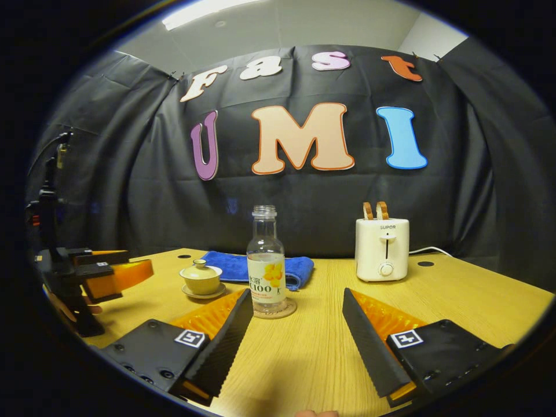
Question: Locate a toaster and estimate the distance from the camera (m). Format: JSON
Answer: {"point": [383, 248], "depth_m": 0.352}

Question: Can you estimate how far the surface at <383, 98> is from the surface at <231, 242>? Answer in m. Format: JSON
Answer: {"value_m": 0.955}

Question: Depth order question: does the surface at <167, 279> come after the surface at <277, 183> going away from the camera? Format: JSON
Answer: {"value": false}

